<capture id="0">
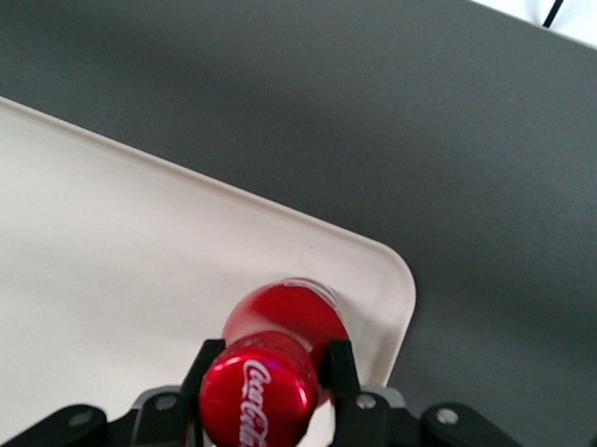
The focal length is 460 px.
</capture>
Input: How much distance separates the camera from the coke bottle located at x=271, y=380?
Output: 11.1 cm
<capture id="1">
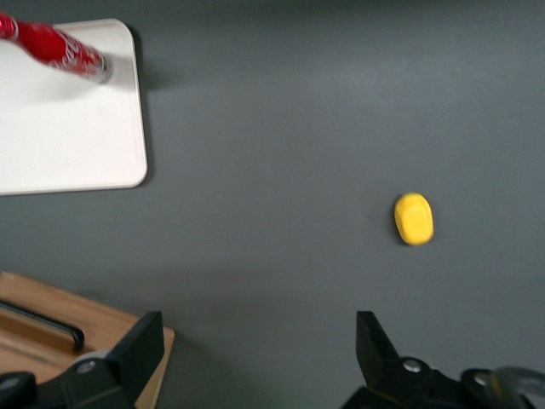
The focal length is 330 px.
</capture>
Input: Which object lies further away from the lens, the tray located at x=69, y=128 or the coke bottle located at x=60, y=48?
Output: The tray
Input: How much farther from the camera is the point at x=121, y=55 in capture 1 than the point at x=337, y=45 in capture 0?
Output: 21.6 cm
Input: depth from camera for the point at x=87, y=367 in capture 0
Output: 29.9 cm
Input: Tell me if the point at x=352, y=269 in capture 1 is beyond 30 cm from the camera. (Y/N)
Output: Y
